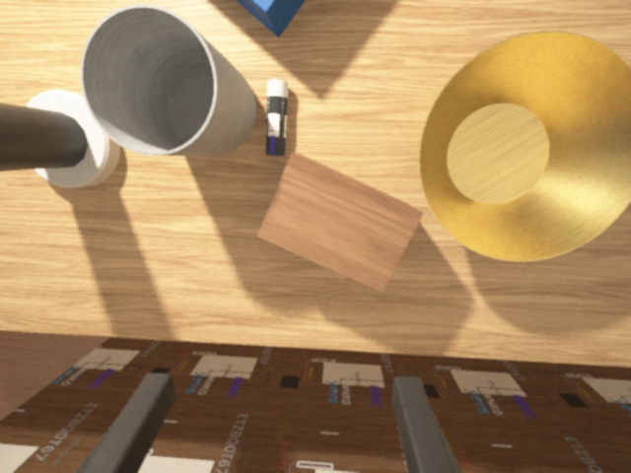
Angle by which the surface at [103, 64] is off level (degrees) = 90
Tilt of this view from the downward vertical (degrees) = 13
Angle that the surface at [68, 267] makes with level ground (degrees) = 0
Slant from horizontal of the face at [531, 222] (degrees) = 56
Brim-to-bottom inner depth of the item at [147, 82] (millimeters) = 110
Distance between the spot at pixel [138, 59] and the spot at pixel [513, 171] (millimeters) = 330
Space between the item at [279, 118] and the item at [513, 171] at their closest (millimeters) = 123
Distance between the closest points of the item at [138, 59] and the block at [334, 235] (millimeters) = 51
